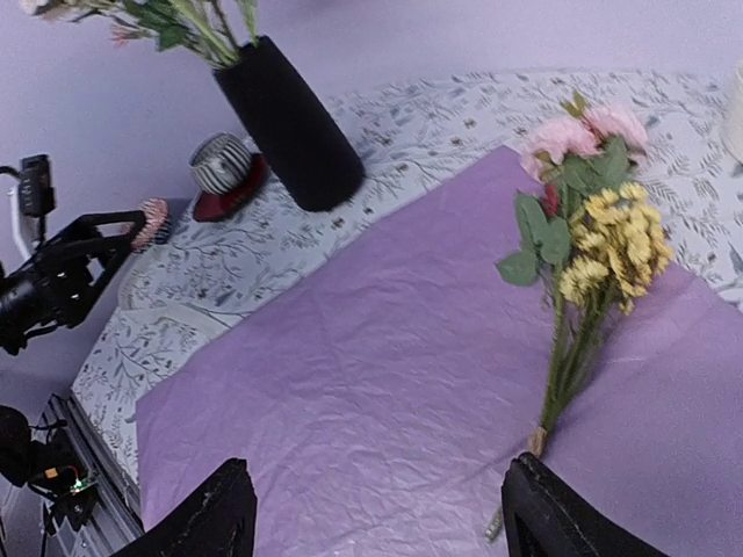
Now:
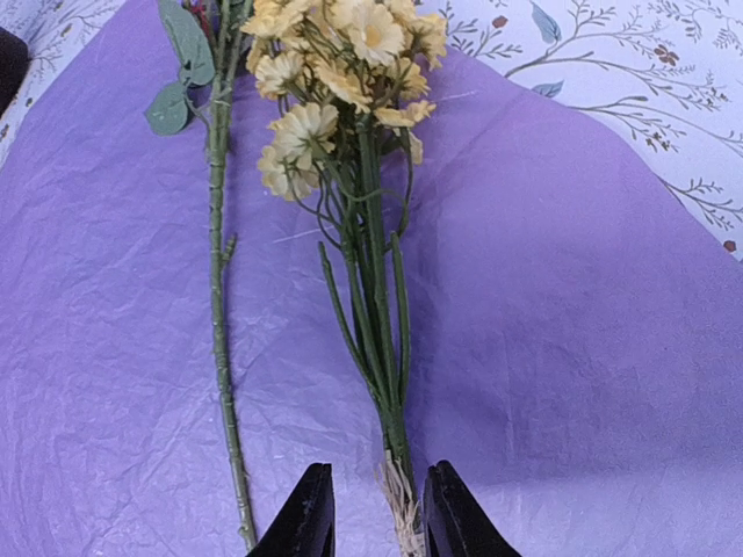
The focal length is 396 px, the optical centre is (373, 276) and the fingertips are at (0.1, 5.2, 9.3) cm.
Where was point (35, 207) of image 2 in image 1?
[384, 292]
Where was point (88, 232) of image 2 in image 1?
[439, 326]
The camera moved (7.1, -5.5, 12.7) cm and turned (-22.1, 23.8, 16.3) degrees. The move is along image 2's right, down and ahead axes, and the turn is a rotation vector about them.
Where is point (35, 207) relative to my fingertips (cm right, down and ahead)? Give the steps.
Same point in image 1: (384, 292)
Lens distortion: too large to triangulate
Depth by eye ≈ 19.2 cm
Right of the camera ≈ -22.3 cm
Down from the camera ≈ -4.6 cm
Offset = (right, down, depth) − fingertips = (-22.3, -4.6, 19.2) − (0.1, 5.2, 9.3) = (-22.4, -9.8, 9.9) cm
Would the fingertips close on that exact spot? no
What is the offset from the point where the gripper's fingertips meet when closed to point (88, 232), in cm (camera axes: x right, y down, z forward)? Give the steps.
Same point in image 1: (439, 326)
Lens distortion: too large to triangulate
Depth by eye ≈ 17.8 cm
Right of the camera ≈ -15.6 cm
Down from the camera ≈ -2.4 cm
Offset = (right, down, depth) − fingertips = (-15.6, -2.4, 17.8) − (0.1, 5.2, 9.3) = (-15.7, -7.6, 8.5) cm
Would the fingertips close on that exact spot? no
